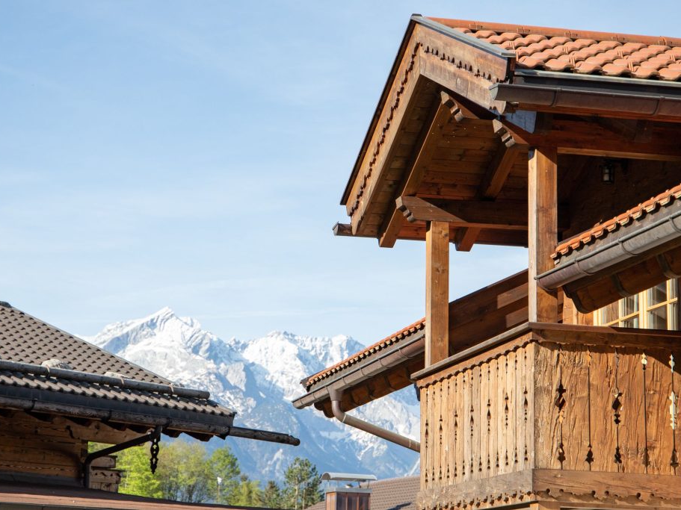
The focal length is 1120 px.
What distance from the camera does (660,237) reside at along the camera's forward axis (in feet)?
27.3

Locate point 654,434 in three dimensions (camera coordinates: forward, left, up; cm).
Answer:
(938, -264, -152)

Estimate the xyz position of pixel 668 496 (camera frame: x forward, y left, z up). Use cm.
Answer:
(926, -273, -201)

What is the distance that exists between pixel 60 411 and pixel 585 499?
573cm

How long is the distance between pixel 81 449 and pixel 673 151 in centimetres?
781

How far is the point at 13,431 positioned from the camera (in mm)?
12722

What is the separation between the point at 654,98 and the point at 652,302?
260cm

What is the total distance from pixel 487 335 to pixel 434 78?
3570 millimetres

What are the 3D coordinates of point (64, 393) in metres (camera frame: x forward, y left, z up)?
(12.01, 2.96, -1.49)

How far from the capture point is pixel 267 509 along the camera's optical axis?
556 inches

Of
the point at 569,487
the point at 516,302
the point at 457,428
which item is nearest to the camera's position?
the point at 569,487

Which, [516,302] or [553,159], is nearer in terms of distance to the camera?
[553,159]

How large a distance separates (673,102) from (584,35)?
2.36 m

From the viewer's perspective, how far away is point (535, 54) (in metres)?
9.76

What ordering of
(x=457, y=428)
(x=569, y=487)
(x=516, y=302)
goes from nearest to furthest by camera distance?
(x=569, y=487) < (x=457, y=428) < (x=516, y=302)

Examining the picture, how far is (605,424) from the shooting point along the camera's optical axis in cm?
929

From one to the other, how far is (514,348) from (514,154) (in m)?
3.11

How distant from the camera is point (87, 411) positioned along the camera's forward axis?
12.1 m

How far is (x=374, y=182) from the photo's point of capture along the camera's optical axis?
13.0m

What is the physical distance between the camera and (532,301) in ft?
31.6

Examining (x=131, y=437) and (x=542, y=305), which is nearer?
(x=542, y=305)

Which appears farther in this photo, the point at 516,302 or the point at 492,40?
the point at 516,302

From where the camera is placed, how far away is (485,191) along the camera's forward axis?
12739 millimetres
